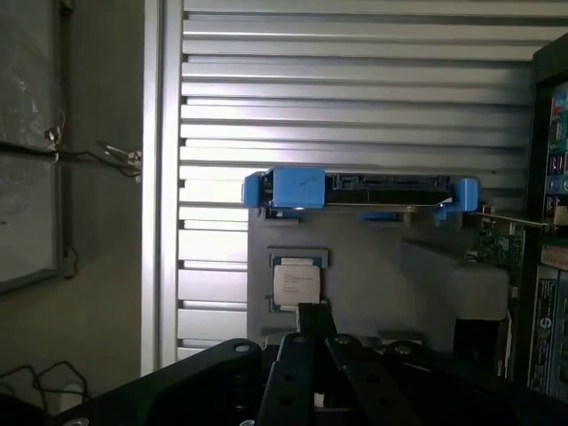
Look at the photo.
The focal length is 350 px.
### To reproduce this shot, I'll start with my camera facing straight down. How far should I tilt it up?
around 3 degrees

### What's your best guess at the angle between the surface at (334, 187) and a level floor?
around 9 degrees

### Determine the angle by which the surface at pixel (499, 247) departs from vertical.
around 7 degrees

